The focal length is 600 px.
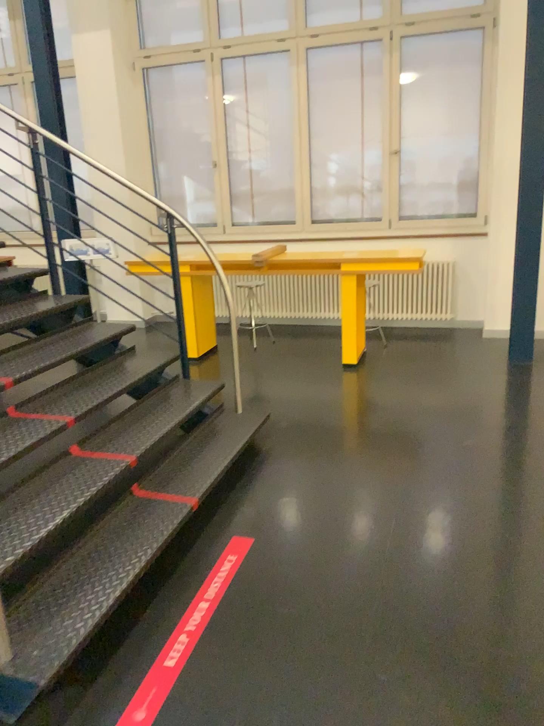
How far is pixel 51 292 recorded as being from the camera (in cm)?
374

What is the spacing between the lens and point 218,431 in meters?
3.36

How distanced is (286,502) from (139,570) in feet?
2.97

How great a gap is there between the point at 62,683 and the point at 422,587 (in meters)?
1.27

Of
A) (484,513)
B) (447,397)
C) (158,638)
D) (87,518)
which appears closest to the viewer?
(158,638)

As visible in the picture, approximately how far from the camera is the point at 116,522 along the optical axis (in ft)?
8.11

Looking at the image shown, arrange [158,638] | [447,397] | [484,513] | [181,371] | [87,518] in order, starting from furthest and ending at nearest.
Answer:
[447,397]
[181,371]
[484,513]
[87,518]
[158,638]

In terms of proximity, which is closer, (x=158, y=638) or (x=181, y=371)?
(x=158, y=638)

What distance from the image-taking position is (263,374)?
4688 mm

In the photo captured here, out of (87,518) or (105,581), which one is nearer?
(105,581)

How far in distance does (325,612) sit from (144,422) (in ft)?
4.55

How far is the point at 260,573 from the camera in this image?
2.37 m

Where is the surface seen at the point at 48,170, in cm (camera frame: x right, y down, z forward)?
(-139, -115, 375)

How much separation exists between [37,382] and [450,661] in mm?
2181

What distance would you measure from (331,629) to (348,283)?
310 centimetres

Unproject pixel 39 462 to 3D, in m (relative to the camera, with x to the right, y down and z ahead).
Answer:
(-0.95, 0.44, 2.47)

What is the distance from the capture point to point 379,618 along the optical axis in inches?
81.8

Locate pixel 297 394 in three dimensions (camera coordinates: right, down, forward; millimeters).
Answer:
(190, 278, 4273)

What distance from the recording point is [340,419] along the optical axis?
3.82m

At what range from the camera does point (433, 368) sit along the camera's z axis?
15.4ft

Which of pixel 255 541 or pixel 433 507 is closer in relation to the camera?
pixel 255 541

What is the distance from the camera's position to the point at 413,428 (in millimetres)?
3631

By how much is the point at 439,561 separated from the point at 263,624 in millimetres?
747
